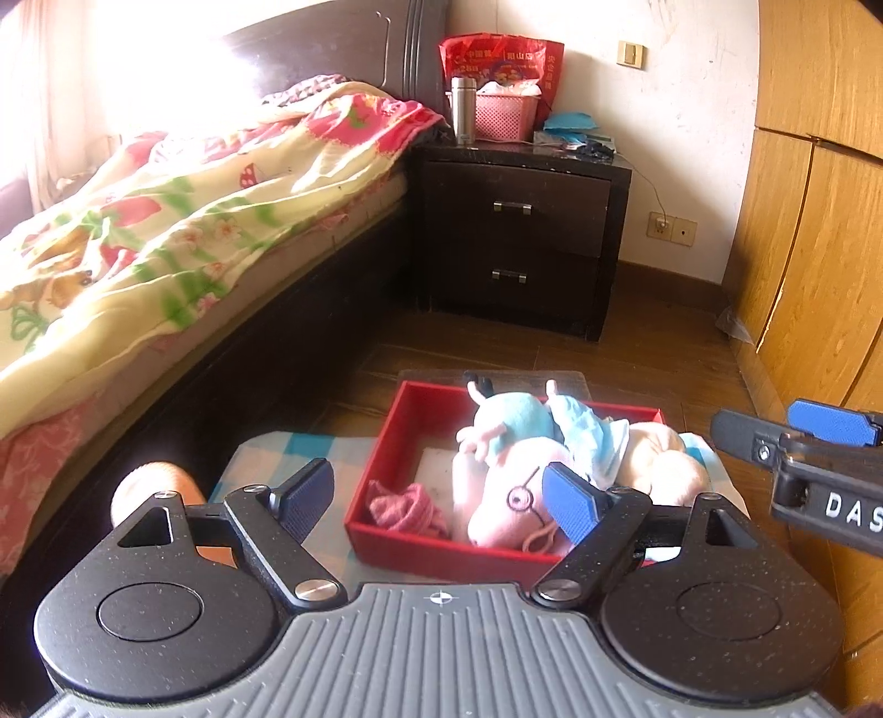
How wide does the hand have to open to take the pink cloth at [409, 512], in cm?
6.3 cm wide.
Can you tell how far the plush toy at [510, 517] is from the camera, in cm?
29.8 cm from the camera.
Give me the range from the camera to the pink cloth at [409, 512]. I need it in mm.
Estimated at 311 mm.
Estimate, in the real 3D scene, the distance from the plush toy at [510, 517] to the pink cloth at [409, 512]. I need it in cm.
Roughly 7.9 cm in a straight line.
